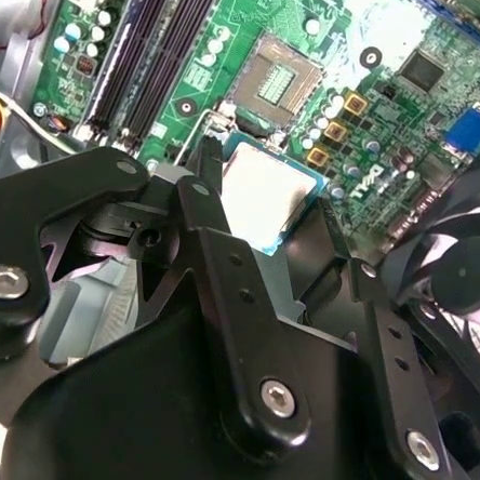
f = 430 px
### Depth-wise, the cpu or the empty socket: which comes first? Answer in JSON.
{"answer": "cpu"}

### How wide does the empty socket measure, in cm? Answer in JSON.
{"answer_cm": 4.0}

